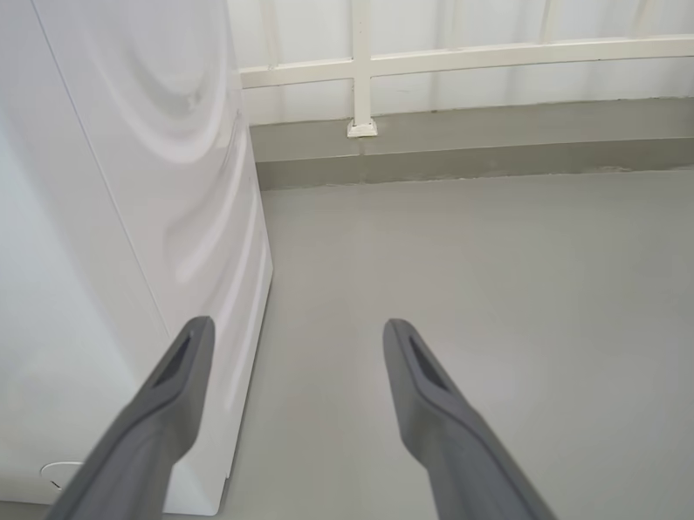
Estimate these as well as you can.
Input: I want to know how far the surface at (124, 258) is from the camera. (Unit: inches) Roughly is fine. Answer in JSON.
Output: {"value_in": 10}
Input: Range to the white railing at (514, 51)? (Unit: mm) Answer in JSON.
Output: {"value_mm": 939}
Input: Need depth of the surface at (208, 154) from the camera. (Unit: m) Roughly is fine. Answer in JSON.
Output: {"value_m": 0.41}
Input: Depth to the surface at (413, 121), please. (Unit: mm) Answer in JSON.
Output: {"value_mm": 1076}
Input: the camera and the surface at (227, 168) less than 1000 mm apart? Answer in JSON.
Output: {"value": true}
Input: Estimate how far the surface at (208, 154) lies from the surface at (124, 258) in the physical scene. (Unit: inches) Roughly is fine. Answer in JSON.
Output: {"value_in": 7}
